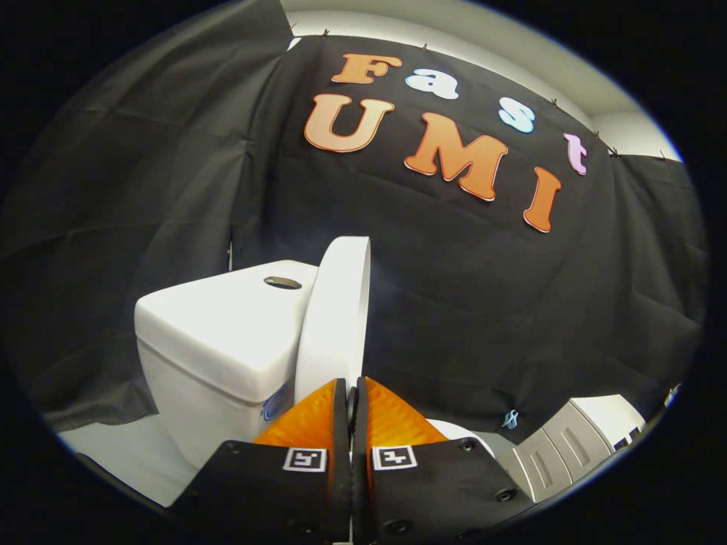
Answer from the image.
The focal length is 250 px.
Question: Compare the white ceramic tank at pixel (x=215, y=332) with the point at (x=282, y=216): which one is closer to the camera?
Answer: the white ceramic tank at pixel (x=215, y=332)

Question: At what distance from the camera does the point at (x=497, y=120) appear?
Answer: 79.7 cm

Question: If I'm looking through this camera, how far away is the point at (x=482, y=402)?
Answer: 100.2 cm

Question: Is the point at (x=147, y=241) farther from the camera than the point at (x=166, y=365)? Write 1 for yes and 0 for no.
Answer: 1

